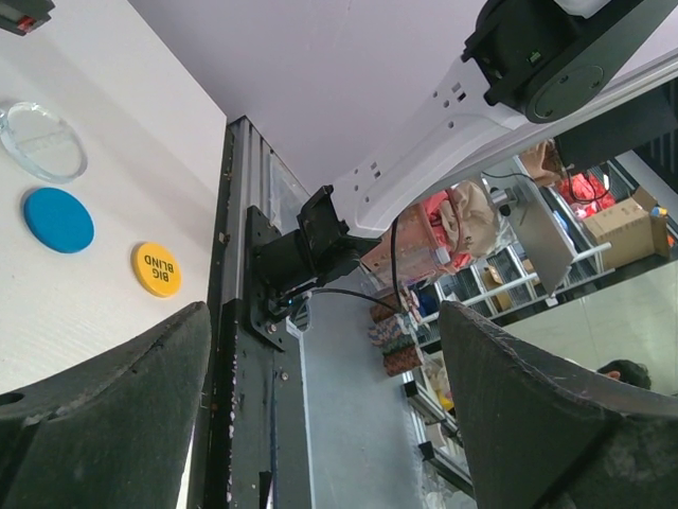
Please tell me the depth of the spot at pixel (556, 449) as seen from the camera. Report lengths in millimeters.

About 73 mm

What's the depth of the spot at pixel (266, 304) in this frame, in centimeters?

About 51.4 cm

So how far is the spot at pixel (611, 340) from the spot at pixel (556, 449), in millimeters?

About 4917 mm

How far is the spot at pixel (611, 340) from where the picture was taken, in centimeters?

About 424.3 cm

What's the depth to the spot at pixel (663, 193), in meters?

About 3.898 m

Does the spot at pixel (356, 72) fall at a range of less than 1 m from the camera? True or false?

True

